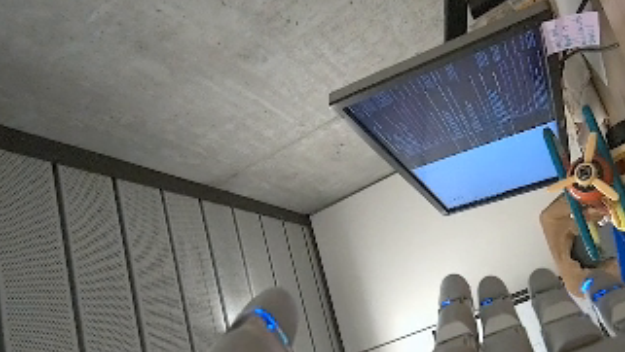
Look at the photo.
From where the picture was taken, the point at <150, 158> is about 1.93 meters away.
The point at <520, 45> has a depth from the camera of 0.65 meters.
Measured from the camera, the point at <90, 162> is 1.80 meters away.
In camera coordinates, the point at <125, 325> has a depth of 1.60 meters.
From where the picture was taken, the point at <493, 177> is about 1.01 meters away.
In camera coordinates, the point at <125, 183> has a depth of 1.87 meters.
